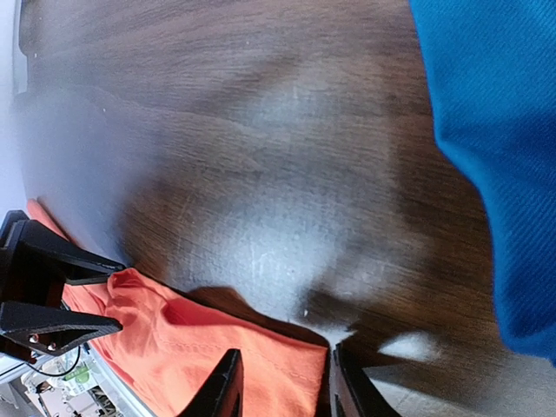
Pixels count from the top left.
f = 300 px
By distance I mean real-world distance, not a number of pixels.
[request] Point <332, 279> and point <155, 95>: distance?
[reply] 0.098 meters.
[request] What is the depth value of point <116, 110>?
[reply] 0.131 meters.
[request] What's the depth to point <455, 398>?
[reply] 0.070 meters.
